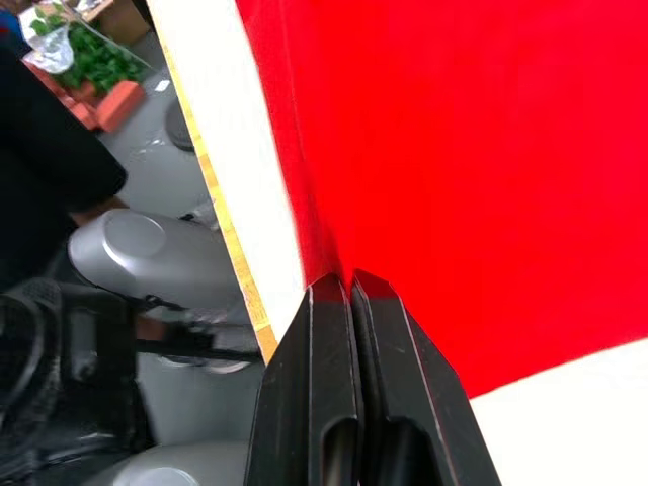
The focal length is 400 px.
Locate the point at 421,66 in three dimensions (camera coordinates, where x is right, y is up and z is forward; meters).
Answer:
(0.046, 0.084, 0.186)

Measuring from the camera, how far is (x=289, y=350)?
66 mm

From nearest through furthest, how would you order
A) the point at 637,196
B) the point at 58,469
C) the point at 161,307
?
the point at 637,196, the point at 58,469, the point at 161,307

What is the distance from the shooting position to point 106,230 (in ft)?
1.13

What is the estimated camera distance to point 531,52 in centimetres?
18.2

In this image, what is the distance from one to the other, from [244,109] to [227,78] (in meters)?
0.04

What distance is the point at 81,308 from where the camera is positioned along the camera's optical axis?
0.28 metres

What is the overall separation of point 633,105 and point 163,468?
0.32 metres

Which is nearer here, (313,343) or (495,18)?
(313,343)

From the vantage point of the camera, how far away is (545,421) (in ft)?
0.41

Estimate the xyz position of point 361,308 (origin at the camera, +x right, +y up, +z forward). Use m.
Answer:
(0.007, -0.012, 0.074)

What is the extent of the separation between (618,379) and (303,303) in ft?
0.37

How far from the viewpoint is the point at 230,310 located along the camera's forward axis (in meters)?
0.45

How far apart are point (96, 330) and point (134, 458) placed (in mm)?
91

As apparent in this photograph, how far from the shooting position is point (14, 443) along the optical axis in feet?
0.73

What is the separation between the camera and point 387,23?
0.652 ft

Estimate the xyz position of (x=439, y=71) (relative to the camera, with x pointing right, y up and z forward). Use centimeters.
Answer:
(5.4, 8.0, 18.4)

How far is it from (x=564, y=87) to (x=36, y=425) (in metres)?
0.33

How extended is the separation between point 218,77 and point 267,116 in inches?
2.48

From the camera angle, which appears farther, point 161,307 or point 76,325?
point 161,307

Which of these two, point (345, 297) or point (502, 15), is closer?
point (345, 297)

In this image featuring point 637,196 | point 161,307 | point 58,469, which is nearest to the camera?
point 637,196

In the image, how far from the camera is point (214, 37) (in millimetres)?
260
